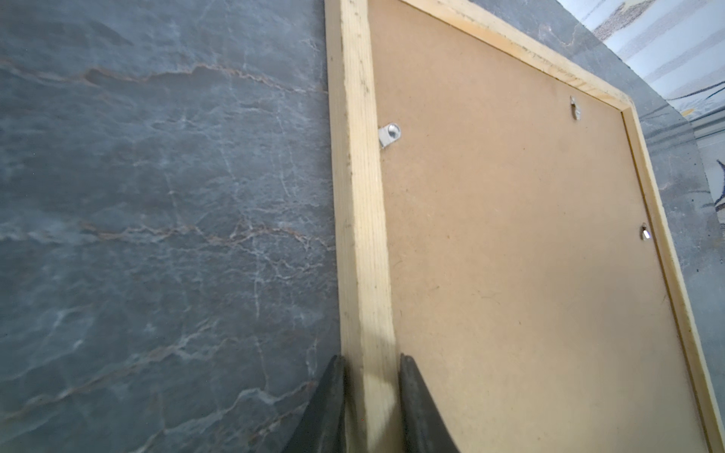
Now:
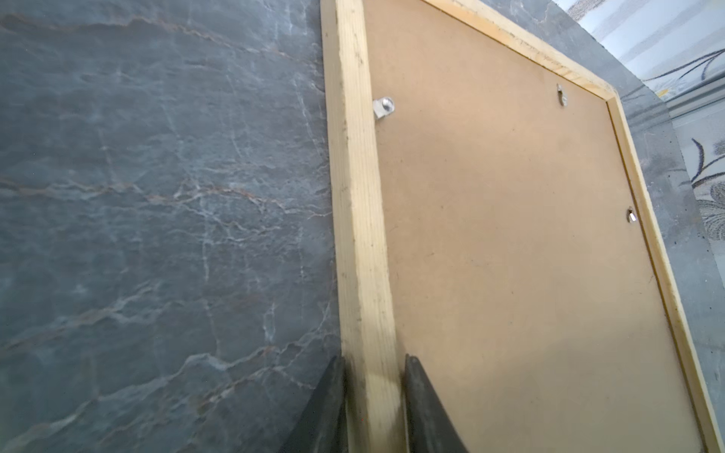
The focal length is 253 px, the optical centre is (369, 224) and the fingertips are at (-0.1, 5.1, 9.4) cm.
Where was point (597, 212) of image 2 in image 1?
[610, 231]
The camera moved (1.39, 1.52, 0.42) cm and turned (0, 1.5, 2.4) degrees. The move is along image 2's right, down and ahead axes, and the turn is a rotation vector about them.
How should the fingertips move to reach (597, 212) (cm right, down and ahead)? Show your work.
Match in image 1: (610, 231)
Lens distortion: small, but non-square pixels can throw off triangulation
Depth by eye ≈ 20.9 cm
Right of the camera = (x - centre x) * depth / focal length = (597 - 369) * 20.9 / 253 = 18.8 cm
Down from the camera = (y - centre y) * depth / focal length = (212 - 224) * 20.9 / 253 = -1.0 cm
From the fingertips = (right, down, depth) - fingertips = (18.8, -1.0, 20.9) - (-0.1, 5.1, 9.4) = (18.9, -6.1, 11.5) cm
If I closed now, would that point be between the fingertips? no
